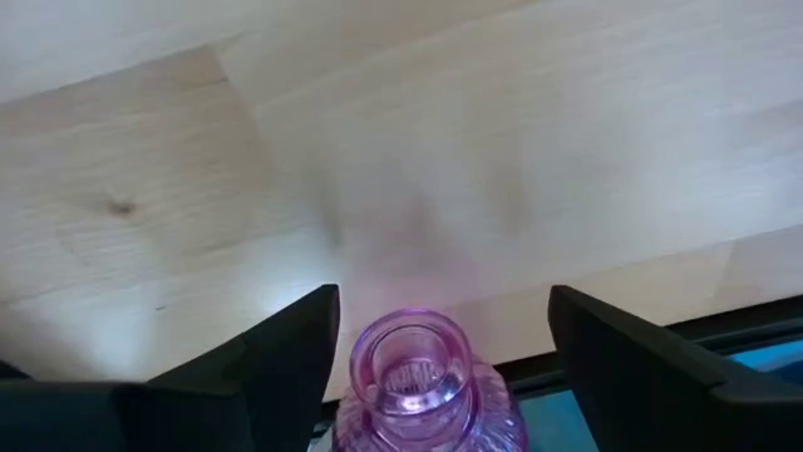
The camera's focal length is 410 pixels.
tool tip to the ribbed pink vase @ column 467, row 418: 0.03 meters
